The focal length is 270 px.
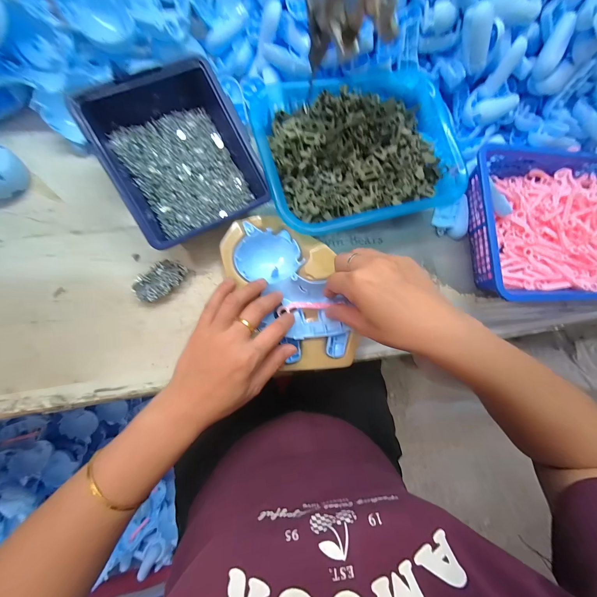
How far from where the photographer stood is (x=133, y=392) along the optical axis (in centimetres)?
29.6

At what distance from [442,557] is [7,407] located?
40.9cm

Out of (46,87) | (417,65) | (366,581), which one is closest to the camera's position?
(366,581)

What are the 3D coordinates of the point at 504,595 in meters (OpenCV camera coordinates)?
(0.117, 0.168, 0.151)

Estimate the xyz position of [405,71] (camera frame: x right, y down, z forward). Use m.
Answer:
(0.144, -0.307, 0.358)

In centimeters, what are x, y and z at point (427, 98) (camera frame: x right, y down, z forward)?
(17.6, -27.2, 36.1)

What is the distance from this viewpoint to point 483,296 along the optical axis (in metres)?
0.393

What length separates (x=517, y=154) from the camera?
37.6cm

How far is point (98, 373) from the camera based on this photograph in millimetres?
295

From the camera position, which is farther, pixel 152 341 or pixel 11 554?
pixel 152 341

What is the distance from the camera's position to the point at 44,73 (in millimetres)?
291

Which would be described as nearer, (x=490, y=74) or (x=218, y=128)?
(x=218, y=128)

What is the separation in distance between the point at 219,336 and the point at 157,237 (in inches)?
5.01

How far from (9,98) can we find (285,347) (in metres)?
0.409

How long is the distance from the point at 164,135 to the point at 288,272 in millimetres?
213

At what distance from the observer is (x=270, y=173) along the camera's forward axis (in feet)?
0.981

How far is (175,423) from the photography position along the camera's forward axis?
234mm

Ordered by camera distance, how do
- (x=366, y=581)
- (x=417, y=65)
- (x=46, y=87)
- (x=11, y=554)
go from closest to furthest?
(x=366, y=581), (x=11, y=554), (x=46, y=87), (x=417, y=65)

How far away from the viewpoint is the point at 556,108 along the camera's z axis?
37.6 centimetres

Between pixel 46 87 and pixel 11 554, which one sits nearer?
pixel 11 554

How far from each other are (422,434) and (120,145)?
47.51 inches

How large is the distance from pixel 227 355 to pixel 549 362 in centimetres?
130.5

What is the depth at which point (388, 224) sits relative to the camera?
39.0 centimetres
